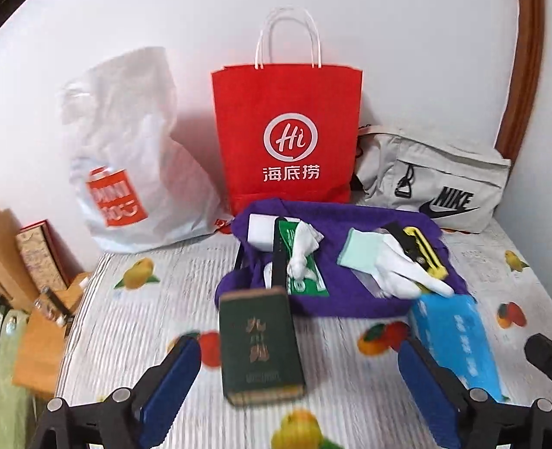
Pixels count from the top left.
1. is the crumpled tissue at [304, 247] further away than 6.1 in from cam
Yes
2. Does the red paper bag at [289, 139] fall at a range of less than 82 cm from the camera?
Yes
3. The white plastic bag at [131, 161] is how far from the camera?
The white plastic bag at [131, 161] sits about 12.4 in away.
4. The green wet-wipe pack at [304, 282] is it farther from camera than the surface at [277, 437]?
Yes
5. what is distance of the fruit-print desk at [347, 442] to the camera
It's about 7.9 in away.
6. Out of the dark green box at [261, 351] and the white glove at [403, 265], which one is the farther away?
Probably the white glove.
